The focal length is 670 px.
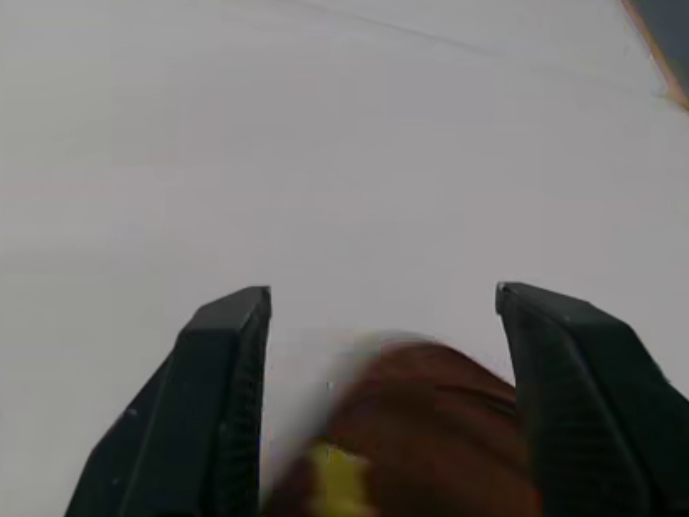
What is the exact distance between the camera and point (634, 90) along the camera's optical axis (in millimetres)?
329

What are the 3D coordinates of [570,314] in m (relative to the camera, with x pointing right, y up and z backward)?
(0.027, -0.007, -0.081)

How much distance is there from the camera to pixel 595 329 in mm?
77

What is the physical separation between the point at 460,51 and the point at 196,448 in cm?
26.5

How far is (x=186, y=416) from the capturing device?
0.07 meters

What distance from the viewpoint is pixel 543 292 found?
0.310 feet

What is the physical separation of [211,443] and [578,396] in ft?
0.13

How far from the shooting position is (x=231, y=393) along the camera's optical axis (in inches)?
2.72

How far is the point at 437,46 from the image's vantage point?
29.0 cm

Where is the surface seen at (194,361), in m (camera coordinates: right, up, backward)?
(-0.016, -0.011, -0.072)

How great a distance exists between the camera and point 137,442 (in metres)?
0.06

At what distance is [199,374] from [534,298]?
0.05 meters

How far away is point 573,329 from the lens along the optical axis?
77mm
